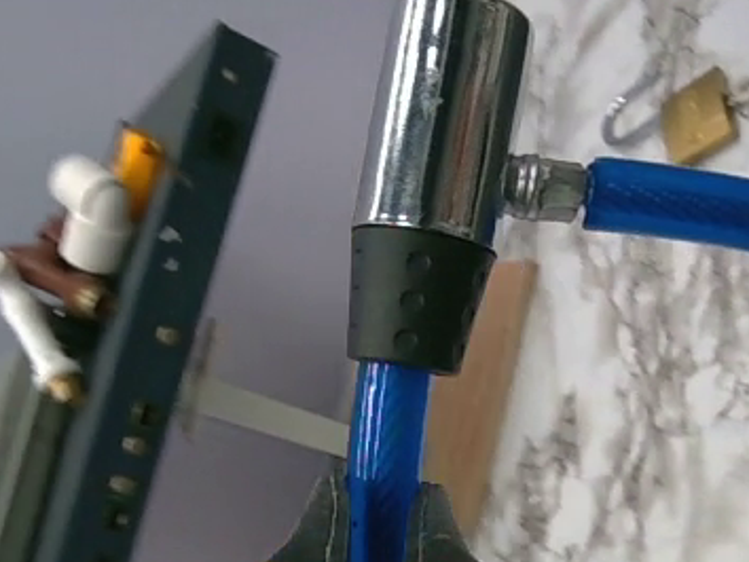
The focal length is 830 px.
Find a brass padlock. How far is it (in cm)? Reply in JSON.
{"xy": [699, 121], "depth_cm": 61.2}
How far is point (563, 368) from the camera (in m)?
0.664
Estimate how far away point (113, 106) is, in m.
0.780
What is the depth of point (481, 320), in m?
0.743
